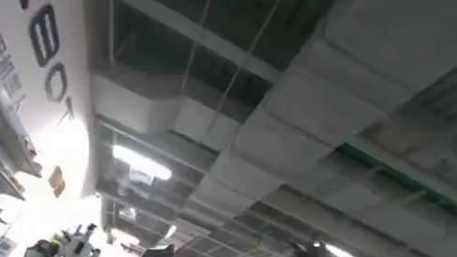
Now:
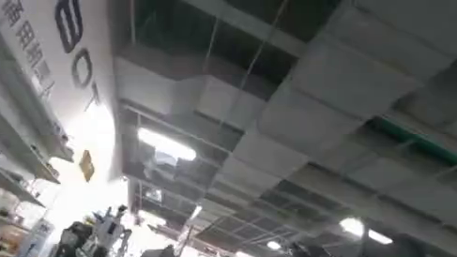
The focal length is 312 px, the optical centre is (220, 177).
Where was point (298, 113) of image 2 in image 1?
[272, 137]
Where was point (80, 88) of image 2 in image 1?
[53, 103]
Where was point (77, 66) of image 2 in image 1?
[51, 80]
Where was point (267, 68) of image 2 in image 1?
[243, 92]
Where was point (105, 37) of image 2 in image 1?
[82, 53]
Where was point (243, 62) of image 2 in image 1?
[220, 85]
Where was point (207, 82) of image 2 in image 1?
[184, 103]
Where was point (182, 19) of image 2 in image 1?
[161, 40]
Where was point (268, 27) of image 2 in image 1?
[244, 53]
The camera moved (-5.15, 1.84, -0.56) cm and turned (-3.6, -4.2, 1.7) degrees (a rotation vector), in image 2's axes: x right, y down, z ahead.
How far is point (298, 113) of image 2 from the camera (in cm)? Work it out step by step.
Same point in image 1: (272, 137)
Lens distortion: small
Without the rotation = (272, 137) rotated by (3.6, 4.2, -1.7) degrees = (295, 114)
Shift in x = 295 − 298 = -3 px, too small to triangulate
Depth ≈ 410.8 cm
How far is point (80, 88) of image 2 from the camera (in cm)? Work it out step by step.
Same point in image 1: (53, 103)
Lens distortion: small
Without the rotation = (53, 103) rotated by (3.6, 4.2, -1.7) degrees = (77, 90)
Shift in x = 77 − 80 = -3 px, too small to triangulate
Depth ≈ 413.1 cm
